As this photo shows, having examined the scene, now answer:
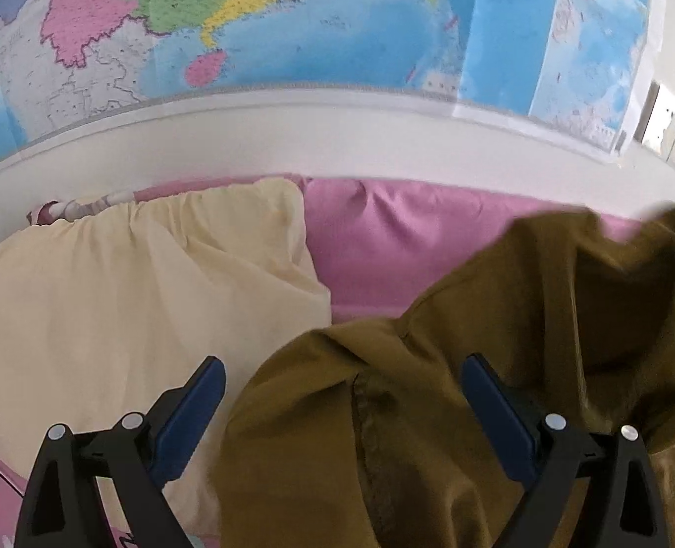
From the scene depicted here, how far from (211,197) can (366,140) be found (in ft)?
0.441

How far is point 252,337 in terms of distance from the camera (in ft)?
0.551

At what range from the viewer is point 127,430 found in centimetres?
5.9

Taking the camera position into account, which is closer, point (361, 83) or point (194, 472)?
point (194, 472)

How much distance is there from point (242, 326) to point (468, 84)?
0.244 m

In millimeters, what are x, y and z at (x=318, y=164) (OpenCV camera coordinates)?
(-16, -96, 256)

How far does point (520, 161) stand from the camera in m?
0.246

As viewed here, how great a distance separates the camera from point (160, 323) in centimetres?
15.6

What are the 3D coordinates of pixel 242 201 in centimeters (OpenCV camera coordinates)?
(-7.2, -5.6, 22.1)

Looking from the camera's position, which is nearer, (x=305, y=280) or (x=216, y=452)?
(x=216, y=452)

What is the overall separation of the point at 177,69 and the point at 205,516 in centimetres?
31.0

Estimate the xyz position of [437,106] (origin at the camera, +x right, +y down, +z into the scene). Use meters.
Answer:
(0.082, -0.137, 0.213)

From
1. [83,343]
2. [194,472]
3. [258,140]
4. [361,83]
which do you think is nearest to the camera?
[194,472]

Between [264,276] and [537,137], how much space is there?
0.897 feet

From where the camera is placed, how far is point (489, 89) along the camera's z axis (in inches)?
7.69

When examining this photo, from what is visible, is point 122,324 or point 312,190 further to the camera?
point 312,190

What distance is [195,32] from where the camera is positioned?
0.158 m

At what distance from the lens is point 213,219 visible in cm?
20.7

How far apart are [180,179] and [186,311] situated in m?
0.162

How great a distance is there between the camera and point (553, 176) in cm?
25.4

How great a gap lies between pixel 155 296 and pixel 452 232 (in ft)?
0.861

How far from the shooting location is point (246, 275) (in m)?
0.194

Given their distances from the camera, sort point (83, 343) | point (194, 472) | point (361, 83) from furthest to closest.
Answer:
point (361, 83) → point (83, 343) → point (194, 472)
